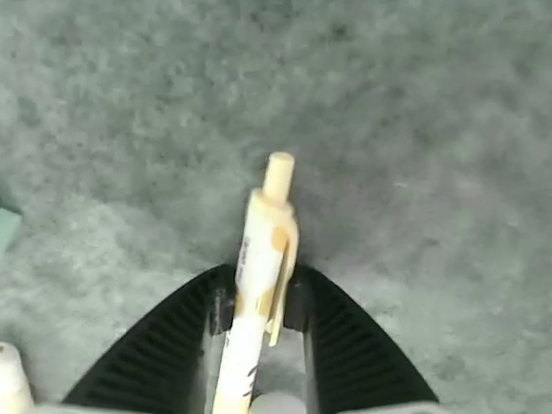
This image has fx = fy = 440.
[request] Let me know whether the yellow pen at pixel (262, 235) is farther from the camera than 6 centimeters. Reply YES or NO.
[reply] YES
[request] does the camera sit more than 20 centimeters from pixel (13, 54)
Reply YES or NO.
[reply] NO
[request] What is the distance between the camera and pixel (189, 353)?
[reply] 9.5 centimeters
